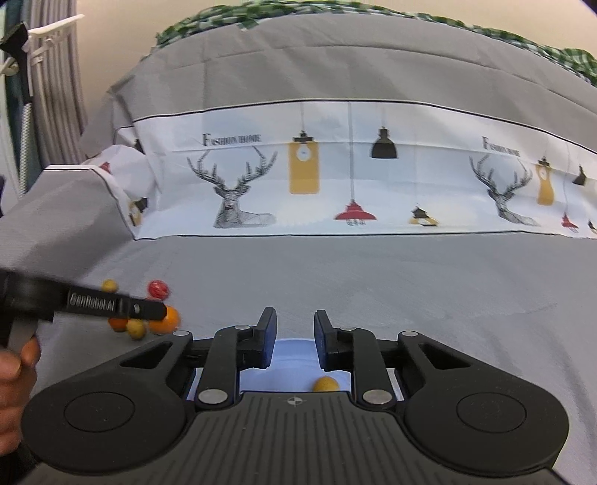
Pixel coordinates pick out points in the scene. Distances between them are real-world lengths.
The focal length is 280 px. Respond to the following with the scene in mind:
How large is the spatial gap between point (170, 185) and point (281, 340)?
461 mm

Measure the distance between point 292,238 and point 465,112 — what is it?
1.526 ft

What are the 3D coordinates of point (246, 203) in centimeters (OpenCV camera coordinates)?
(-10.4, -9.7, 57.1)

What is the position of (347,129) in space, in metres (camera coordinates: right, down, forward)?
(0.104, -0.246, 0.525)

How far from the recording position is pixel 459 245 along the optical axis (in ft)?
1.42

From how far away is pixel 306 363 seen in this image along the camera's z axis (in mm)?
272

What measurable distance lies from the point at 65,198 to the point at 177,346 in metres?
0.46

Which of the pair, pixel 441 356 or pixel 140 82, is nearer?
pixel 441 356

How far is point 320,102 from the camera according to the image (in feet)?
1.68

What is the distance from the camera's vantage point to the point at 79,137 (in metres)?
0.74

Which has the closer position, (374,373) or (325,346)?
(374,373)

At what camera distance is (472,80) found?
439 mm

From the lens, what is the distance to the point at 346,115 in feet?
1.69

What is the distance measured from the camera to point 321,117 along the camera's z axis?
0.52 metres

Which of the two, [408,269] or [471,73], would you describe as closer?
[408,269]

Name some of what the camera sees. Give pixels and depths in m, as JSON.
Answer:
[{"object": "pale blue bowl", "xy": [295, 358], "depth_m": 0.276}]

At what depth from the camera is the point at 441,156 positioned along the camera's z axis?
511 millimetres

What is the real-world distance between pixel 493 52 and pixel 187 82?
72.7 centimetres
